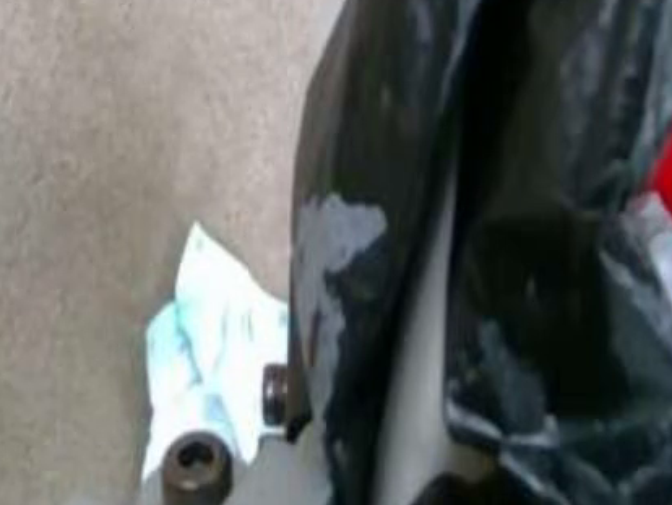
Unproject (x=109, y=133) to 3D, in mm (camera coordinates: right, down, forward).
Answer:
(-119, -47, 413)

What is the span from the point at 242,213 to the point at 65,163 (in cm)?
11.5

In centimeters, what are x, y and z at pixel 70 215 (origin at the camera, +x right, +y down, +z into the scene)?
(-13.2, -1.4, 39.2)

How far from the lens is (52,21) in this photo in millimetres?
394

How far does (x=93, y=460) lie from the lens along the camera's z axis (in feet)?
1.282

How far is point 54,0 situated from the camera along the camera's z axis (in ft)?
1.301

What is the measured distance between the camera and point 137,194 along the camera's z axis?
422 millimetres

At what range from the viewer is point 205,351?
435 millimetres

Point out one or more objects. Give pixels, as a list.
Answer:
- black liner (555, 129)

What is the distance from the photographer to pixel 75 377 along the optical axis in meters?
0.388

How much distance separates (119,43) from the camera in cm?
42.2

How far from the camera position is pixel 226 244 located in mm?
462
